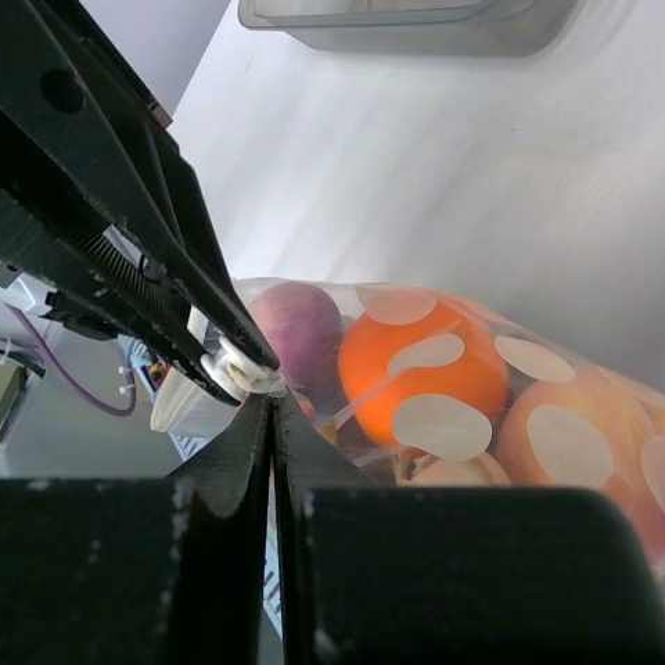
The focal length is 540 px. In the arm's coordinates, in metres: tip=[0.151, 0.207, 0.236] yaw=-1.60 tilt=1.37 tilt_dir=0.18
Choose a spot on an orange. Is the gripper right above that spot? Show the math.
Orange: pixel (420, 366)
Going straight down, the gripper lands at: (269, 397)
Offset right in the picture: about 0.008 m
Offset up in the picture: about 0.023 m
Picture right, in the arm's axes = (cos(yaw), sin(yaw)) = (cos(-1.60), sin(-1.60)) = (-0.029, -1.000)
Picture up, in the arm's axes = (-sin(yaw), cos(yaw)) = (1.000, -0.029)
Move = offset right * picture right + offset up * picture up = 0.008 * (-0.029, -1.000) + 0.023 * (1.000, -0.029) = (0.023, -0.009) m
Goal = tip + move = (0.151, 0.207) + (0.023, -0.009) = (0.174, 0.198) m
Distance to move = sqrt(0.023^2 + (-0.009)^2) = 0.025 m
Lined up (within 0.02 m)? 0.025 >= 0.02, so no
